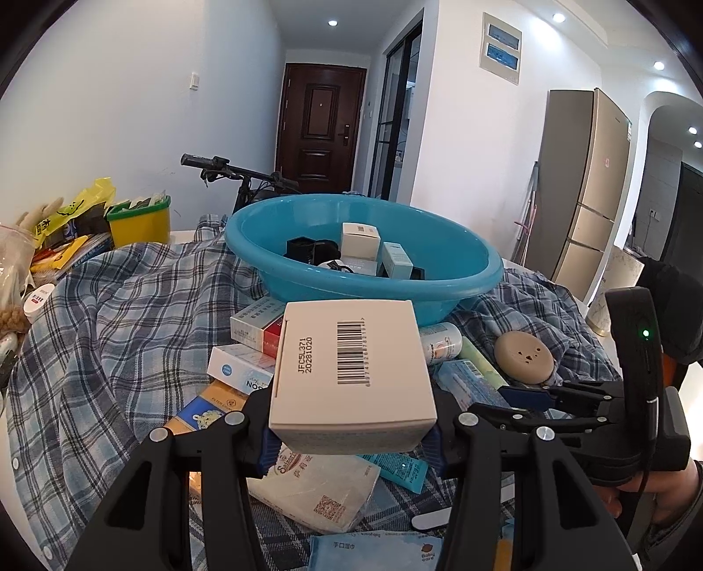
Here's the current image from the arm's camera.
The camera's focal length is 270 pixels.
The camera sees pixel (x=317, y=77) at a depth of 2.99 m.
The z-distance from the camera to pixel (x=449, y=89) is 1.18 m.
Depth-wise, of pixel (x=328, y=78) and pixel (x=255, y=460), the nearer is pixel (x=255, y=460).
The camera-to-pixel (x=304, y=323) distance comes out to 0.10 m.
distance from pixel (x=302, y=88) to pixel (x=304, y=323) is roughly 4.33 m
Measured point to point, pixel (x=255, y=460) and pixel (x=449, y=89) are 1.81 m apart.
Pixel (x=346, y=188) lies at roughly 4.04 m from the camera.
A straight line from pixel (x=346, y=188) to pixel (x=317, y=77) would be 1.89 m long.
